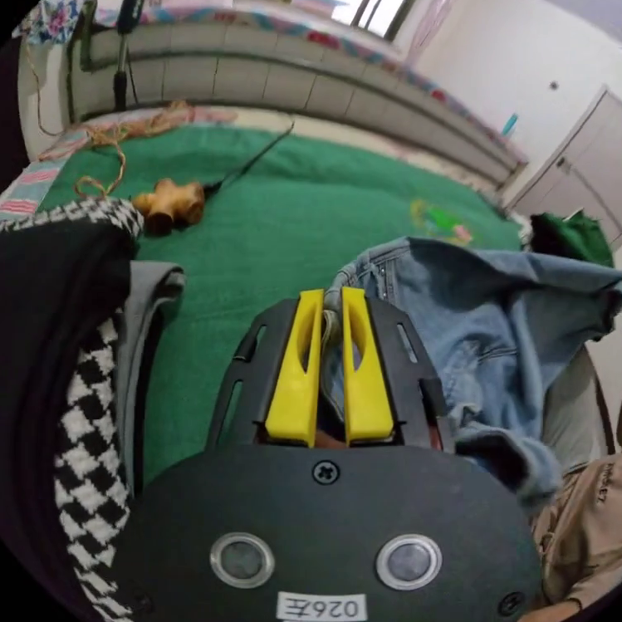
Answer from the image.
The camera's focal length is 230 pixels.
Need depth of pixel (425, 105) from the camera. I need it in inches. Close to 46.2 in.
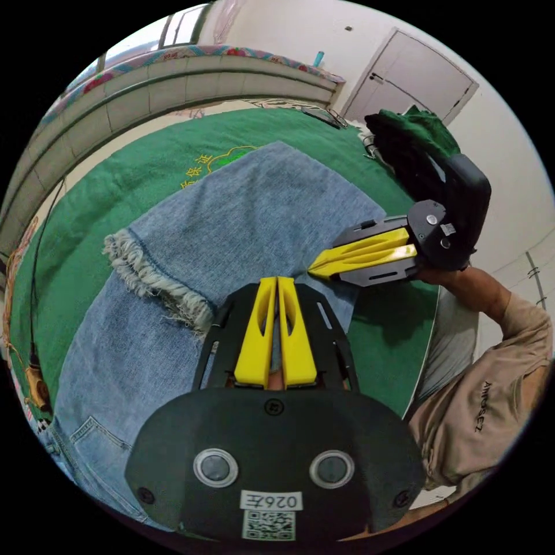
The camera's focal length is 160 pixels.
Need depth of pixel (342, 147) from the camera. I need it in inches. Close to 18.5 in.
